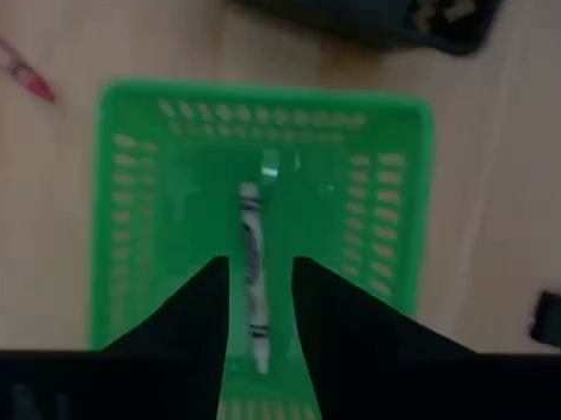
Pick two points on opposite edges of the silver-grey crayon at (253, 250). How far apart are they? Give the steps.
Actual size ≈ 9.4 cm
Opposite edges: (248, 182), (262, 373)
Size in the image = √((262 − 248)² + (373 − 182)²) = 192 px
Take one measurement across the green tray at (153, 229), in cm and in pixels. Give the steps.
Actual size ≈ 11.4 cm
Opposite edges: (93, 244), (420, 262)
Size in the image = √((420 − 93)² + (262 − 244)²) = 327 px
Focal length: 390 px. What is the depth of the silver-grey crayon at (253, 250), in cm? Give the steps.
Distance from the camera = focal length × actual size ÷ size in the image = 390 × 9.4 ÷ 192 = 19.1 cm
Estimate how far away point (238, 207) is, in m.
0.187
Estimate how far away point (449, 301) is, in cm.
19.5
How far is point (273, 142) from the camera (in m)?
0.183
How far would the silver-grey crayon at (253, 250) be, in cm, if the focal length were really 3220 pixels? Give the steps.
Distance from the camera = focal length × actual size ÷ size in the image = 3220 × 9.4 ÷ 192 = 157.6 cm
